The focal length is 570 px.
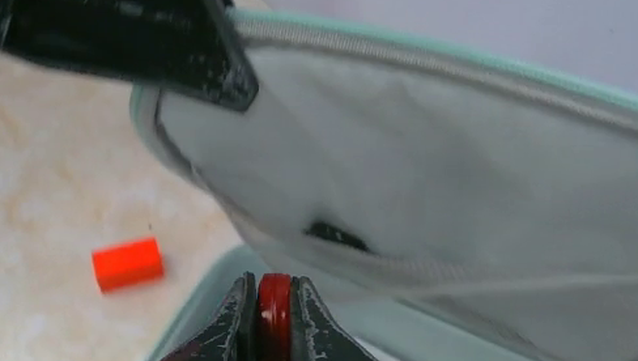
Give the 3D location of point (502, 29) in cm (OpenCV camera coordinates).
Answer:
(14.4, -11.8, 46.0)

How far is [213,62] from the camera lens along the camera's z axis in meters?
0.175

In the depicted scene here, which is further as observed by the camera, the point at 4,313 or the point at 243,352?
the point at 4,313

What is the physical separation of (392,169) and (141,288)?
0.295 metres

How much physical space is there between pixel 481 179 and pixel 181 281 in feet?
1.014

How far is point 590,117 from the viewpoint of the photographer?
158 mm

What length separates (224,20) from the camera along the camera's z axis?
16.9 cm

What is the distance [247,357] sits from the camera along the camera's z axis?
0.298 ft

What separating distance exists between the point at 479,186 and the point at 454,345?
216 millimetres

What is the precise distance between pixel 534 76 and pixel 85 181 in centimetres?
42.9

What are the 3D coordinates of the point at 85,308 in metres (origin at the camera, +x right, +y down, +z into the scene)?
(-0.179, 0.098, 0.419)

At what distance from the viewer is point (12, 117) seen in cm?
53.2

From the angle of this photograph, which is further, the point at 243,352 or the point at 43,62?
the point at 43,62

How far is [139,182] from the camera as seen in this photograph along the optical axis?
1.638 feet

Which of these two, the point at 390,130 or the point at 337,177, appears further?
the point at 337,177

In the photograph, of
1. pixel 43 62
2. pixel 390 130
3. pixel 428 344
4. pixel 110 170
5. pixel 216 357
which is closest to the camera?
pixel 216 357

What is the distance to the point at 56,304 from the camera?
1.373 ft

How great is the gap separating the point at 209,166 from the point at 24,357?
263 mm

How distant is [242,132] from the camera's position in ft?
0.690

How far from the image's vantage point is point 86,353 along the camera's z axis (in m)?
0.397

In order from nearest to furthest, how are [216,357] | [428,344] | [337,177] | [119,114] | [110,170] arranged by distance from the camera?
[216,357] < [337,177] < [428,344] < [110,170] < [119,114]

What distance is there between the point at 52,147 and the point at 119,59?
0.395 metres

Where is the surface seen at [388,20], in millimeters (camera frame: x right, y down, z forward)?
(65, -151, 549)
